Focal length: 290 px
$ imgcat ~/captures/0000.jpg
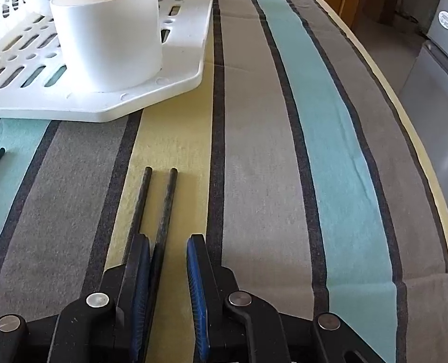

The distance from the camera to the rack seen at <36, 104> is 15.2 cm.
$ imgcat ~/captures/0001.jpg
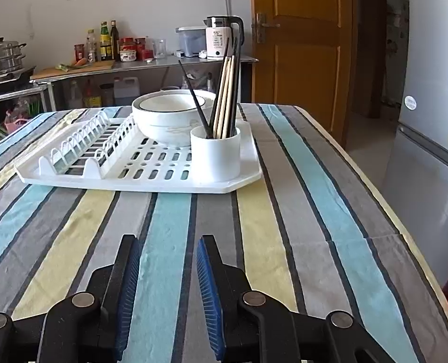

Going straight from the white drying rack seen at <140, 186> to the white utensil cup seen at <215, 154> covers 10.6 cm.
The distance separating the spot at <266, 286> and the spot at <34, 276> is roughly 22.5 cm.
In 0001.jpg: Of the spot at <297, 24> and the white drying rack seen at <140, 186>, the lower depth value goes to the white drying rack seen at <140, 186>.
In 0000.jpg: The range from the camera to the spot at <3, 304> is 9.5 cm.
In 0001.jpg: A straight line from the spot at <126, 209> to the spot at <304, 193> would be 23.9 cm long.
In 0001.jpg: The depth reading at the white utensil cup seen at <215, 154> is 37.0 cm.
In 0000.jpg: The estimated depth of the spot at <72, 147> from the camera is 15.2 cm.
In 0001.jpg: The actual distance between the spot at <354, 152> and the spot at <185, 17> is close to 165.5 cm.
